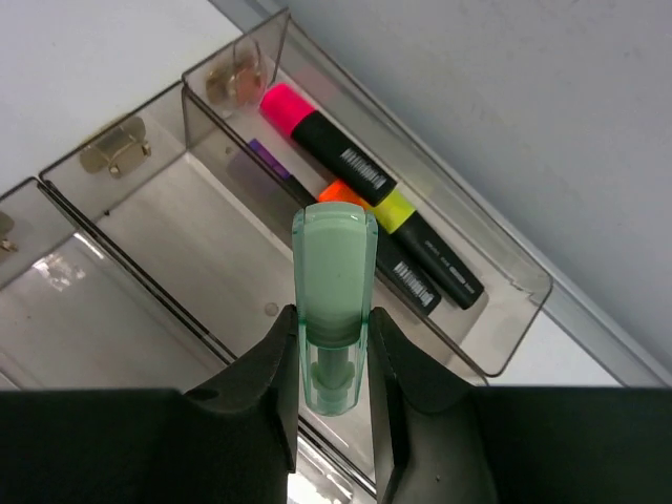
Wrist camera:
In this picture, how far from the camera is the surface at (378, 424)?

10 centimeters.

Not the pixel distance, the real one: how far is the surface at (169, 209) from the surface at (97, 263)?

5 centimeters.

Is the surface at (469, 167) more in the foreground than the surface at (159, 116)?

No.

